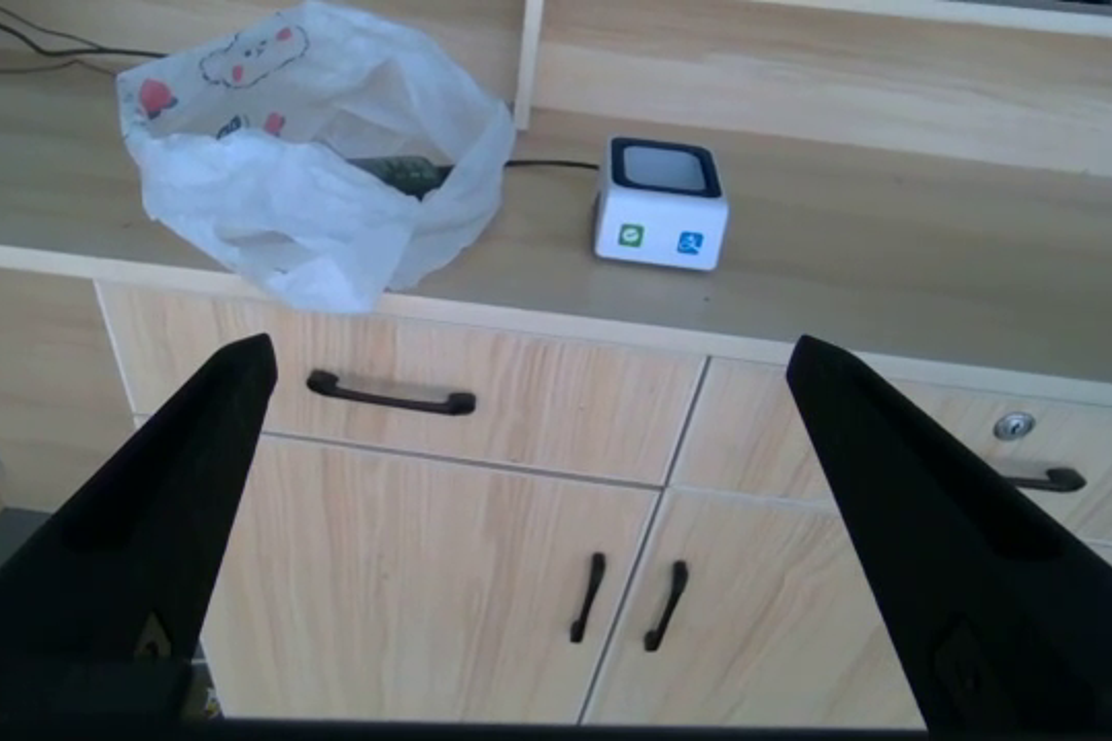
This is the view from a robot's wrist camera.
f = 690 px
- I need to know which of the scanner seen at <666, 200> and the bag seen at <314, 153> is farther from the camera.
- The scanner
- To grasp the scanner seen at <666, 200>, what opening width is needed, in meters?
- Around 0.093 meters
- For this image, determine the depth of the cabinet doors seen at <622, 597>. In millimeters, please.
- Around 630 millimeters
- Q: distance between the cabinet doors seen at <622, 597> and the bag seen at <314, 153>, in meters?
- Around 0.459 meters
